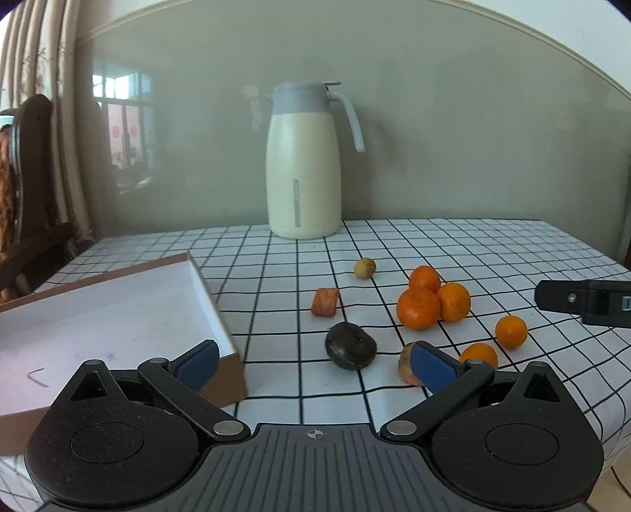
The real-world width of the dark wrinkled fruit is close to 4.1 cm.
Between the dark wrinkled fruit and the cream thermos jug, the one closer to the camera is the dark wrinkled fruit.
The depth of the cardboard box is 28.7 cm.
